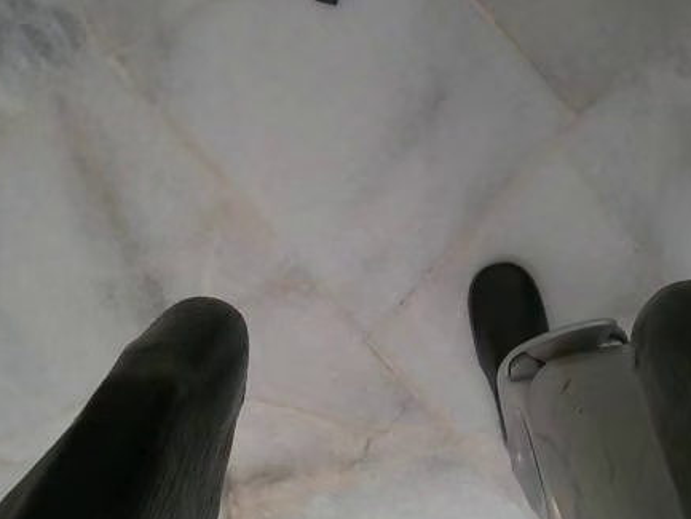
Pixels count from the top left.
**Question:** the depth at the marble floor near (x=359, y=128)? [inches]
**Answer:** 23.8 inches

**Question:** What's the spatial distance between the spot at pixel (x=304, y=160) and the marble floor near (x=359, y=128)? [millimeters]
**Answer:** 60 millimeters

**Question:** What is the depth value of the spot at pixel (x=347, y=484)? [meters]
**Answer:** 0.623 meters

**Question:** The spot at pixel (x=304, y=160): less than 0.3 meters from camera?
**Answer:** No

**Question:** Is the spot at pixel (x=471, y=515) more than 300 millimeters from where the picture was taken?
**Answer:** Yes

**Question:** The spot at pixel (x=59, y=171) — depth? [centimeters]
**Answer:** 66.1 centimeters

